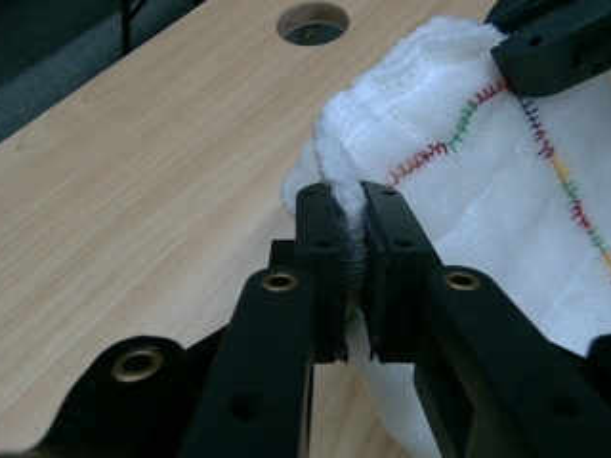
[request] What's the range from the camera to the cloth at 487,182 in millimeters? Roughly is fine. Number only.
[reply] 116
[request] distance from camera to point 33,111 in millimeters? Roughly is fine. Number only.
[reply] 1248
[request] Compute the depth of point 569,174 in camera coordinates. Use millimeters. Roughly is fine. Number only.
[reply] 134
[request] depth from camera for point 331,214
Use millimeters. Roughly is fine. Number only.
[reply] 90
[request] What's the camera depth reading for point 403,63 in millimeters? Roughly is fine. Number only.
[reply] 110
